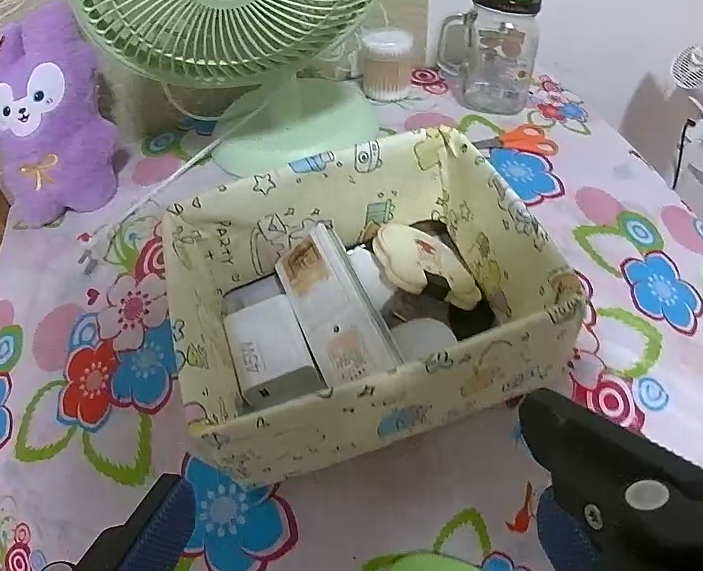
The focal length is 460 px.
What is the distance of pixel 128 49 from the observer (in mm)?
268

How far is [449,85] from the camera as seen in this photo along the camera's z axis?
1.690 ft

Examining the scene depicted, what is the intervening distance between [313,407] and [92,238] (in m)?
0.332

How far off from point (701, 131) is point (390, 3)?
53.5 centimetres

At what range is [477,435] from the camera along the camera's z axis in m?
0.262

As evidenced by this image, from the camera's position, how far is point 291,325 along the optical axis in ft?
0.913

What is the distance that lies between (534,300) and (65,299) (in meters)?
0.372

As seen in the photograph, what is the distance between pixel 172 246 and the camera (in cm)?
24.3

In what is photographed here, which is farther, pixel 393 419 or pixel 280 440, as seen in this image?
pixel 393 419

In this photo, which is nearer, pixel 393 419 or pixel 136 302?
pixel 393 419

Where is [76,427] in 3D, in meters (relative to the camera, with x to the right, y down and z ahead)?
(-0.201, 0.096, 0.279)

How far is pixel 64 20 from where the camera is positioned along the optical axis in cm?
32.8

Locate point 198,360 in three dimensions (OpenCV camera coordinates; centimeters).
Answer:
(-7.1, 3.4, 20.5)

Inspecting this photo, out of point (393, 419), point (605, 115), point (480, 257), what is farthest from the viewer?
point (605, 115)

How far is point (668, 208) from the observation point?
383 mm

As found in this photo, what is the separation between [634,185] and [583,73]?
35.2 centimetres

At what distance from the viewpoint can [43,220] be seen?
40.9 centimetres

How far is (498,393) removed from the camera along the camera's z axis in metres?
0.242

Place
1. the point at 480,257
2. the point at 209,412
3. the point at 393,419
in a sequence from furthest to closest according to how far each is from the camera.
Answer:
the point at 480,257
the point at 393,419
the point at 209,412

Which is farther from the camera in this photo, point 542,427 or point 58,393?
point 58,393

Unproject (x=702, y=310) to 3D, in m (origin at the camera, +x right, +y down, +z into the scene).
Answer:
(0.298, 0.009, 0.309)

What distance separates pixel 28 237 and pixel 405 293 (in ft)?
1.339

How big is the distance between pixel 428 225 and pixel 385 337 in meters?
0.124
